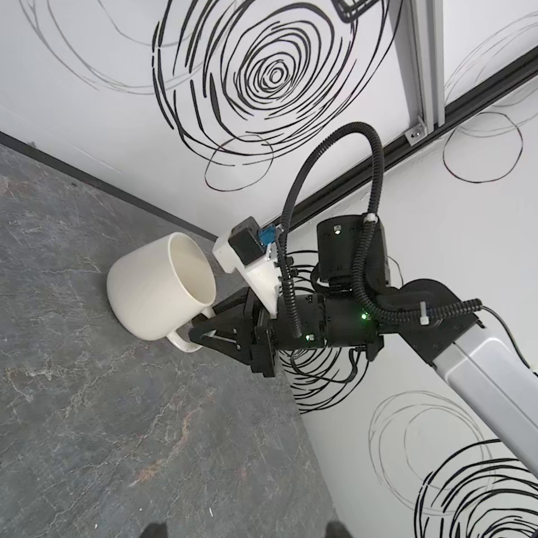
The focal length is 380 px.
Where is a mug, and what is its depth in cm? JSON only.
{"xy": [159, 284], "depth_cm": 37.0}
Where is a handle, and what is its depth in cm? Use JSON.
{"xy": [185, 344], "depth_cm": 47.3}
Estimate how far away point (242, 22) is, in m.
0.406
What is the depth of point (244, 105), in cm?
50.6
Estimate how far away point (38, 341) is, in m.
0.314
